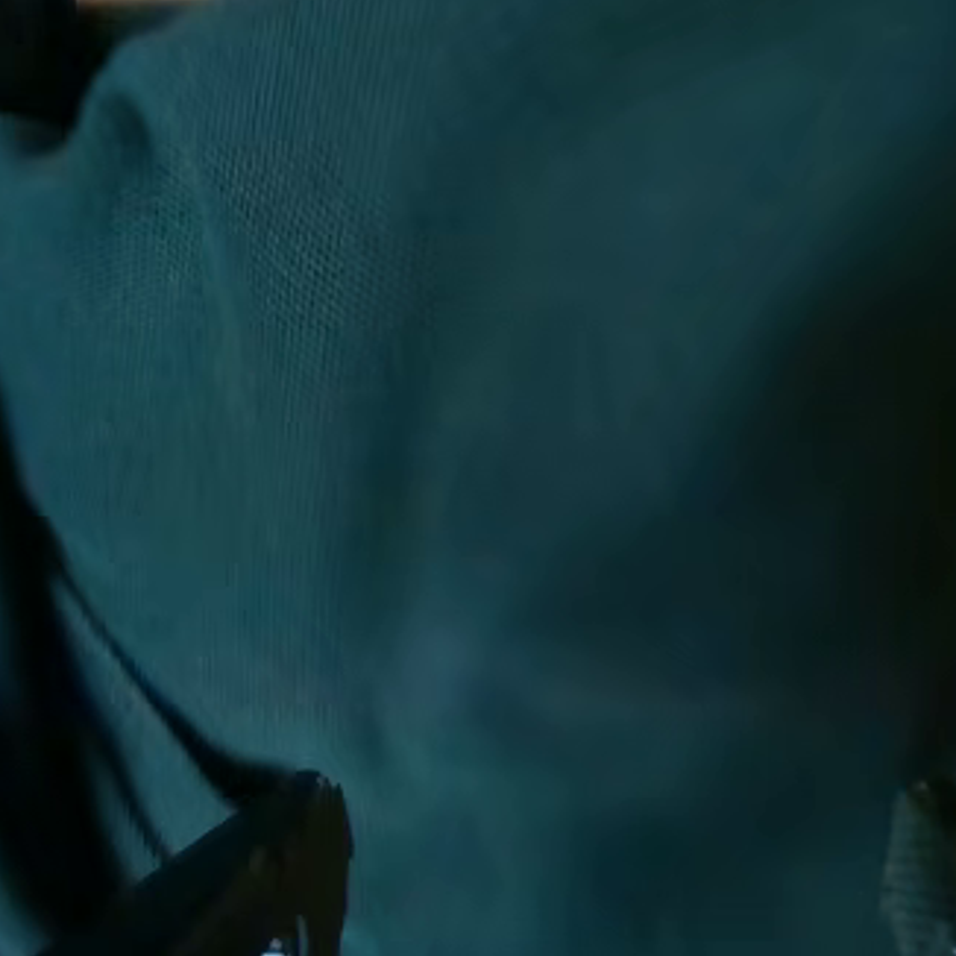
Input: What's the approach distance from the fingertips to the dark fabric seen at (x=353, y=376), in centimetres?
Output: 6.8 centimetres
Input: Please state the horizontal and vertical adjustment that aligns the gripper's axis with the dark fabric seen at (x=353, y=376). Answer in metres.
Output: left 0.041 metres / up 0.024 metres
